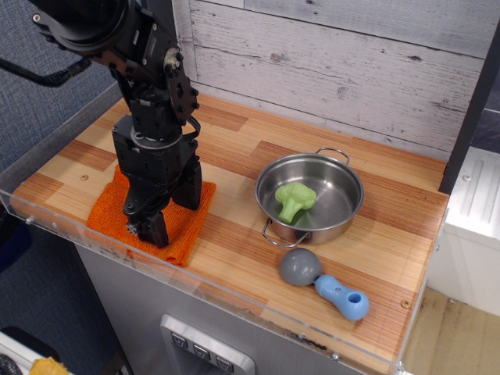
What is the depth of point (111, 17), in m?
0.241
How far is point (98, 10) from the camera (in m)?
0.235
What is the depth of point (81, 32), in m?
0.243
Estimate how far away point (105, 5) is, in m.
0.240
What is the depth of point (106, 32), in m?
0.248
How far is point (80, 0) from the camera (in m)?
0.220
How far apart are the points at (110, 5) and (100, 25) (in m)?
0.012
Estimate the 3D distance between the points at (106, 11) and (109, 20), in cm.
0.5
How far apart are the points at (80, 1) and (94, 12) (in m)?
0.012
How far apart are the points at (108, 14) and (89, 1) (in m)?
0.015
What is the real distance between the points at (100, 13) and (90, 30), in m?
0.011
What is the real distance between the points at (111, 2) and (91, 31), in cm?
1.8
